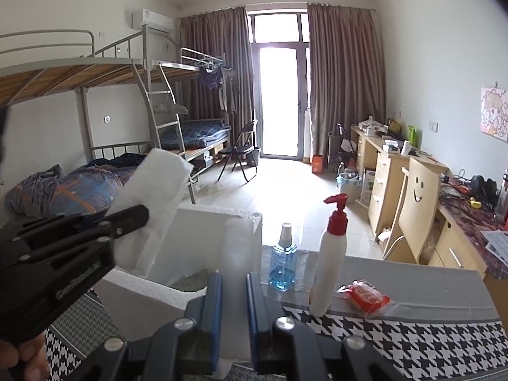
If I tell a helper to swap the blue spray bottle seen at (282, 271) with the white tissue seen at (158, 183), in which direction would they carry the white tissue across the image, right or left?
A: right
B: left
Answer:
A: right
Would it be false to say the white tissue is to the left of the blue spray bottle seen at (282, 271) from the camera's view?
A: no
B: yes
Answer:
A: no
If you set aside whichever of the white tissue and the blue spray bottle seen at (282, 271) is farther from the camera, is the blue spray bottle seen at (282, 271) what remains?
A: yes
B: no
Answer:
B: no
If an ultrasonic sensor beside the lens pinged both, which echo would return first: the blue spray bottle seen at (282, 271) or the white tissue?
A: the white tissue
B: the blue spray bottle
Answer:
A: the white tissue
